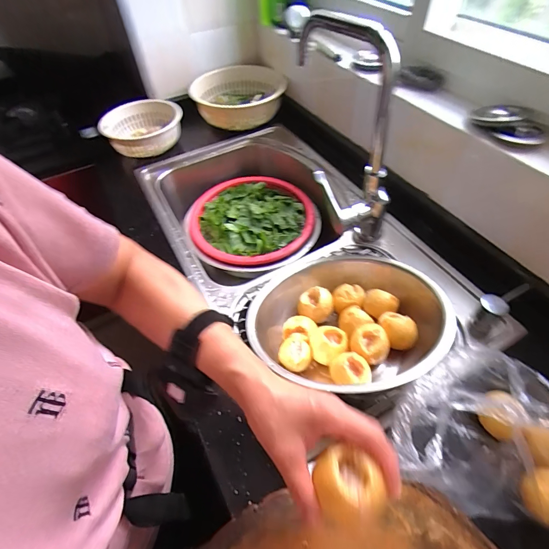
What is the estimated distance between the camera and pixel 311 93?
39.80 inches

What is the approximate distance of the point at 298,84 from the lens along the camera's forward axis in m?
1.005

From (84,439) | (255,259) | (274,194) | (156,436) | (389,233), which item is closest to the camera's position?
(84,439)

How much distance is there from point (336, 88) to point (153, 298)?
2.738ft

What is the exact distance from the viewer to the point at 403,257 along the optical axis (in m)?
0.689

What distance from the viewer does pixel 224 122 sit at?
0.976 m

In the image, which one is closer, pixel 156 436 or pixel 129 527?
pixel 129 527

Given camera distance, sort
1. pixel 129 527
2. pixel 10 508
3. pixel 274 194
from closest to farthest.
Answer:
pixel 10 508 → pixel 129 527 → pixel 274 194

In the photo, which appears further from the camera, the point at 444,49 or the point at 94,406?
the point at 444,49

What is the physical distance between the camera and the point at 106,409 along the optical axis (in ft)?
0.777

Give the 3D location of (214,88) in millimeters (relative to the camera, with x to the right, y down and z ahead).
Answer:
(-198, -615, 1116)

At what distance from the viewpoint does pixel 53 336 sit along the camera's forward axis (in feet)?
0.708

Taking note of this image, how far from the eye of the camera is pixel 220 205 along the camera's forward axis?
92.3cm

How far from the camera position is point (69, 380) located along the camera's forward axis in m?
0.212

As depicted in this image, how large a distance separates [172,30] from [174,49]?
0.051 metres

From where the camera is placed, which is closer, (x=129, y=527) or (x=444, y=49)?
(x=129, y=527)

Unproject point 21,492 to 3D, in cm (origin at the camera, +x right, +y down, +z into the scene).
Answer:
(-13.6, 11.7, 18.2)

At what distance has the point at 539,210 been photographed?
554 mm

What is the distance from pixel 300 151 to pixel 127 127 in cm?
52.6

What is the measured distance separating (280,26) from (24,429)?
109.3 cm

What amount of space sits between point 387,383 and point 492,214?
468 millimetres

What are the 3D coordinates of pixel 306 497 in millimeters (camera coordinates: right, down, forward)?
(24, 170, 258)

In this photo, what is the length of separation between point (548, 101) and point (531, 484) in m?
0.564
